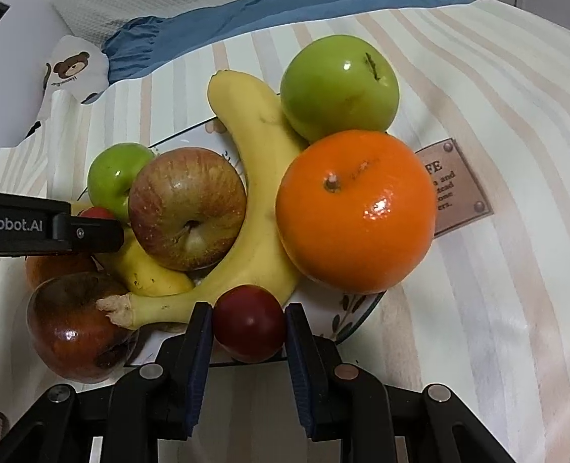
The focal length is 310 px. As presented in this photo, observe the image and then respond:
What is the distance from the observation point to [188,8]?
1.097 m

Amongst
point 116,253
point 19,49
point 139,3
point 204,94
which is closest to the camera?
point 116,253

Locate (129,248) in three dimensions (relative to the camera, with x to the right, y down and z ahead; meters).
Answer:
(-0.088, 0.010, 0.163)

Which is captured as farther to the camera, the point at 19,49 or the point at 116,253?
the point at 19,49

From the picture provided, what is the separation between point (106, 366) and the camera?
0.126 m

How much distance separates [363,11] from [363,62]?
0.683 ft

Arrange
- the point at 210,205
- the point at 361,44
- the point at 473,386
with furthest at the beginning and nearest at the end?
the point at 210,205 > the point at 361,44 > the point at 473,386

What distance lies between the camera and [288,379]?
0.129 meters

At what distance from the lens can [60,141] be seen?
0.236 meters

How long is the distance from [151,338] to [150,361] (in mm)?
14

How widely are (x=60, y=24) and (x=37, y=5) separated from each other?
0.185m

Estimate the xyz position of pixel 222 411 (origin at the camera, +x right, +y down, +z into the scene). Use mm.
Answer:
(-28, 87, 130)

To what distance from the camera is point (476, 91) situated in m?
0.148

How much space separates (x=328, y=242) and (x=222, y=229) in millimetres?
64

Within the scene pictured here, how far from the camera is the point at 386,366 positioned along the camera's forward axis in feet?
0.372

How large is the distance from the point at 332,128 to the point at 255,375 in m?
0.115

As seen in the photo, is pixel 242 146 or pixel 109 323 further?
pixel 242 146

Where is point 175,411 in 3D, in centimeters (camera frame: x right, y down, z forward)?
(-2.5, 4.3, 6.2)

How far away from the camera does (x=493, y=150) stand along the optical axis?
12.8cm

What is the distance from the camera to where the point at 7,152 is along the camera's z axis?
1.037 feet

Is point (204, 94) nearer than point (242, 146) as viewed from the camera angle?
No

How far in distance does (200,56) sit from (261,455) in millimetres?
310

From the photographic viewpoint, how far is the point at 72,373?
0.383ft
